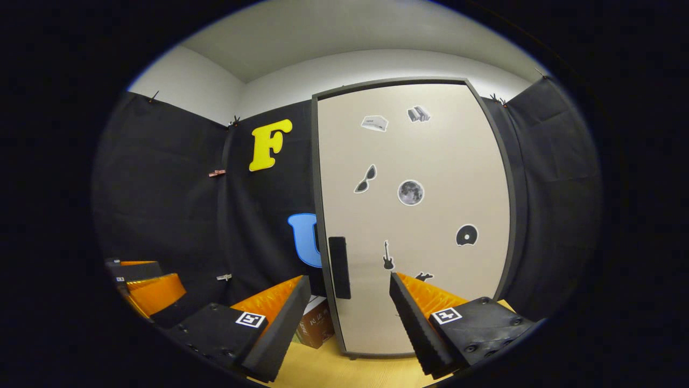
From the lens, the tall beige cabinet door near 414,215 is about 25.4 centimetres away.
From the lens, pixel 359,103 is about 30.4 centimetres away.
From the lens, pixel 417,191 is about 25.6 centimetres away.
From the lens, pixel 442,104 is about 25.3 centimetres away.
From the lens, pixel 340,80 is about 90.1 centimetres away.
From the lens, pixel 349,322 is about 25.7 centimetres away.
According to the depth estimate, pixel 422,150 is 26.0 centimetres from the camera.
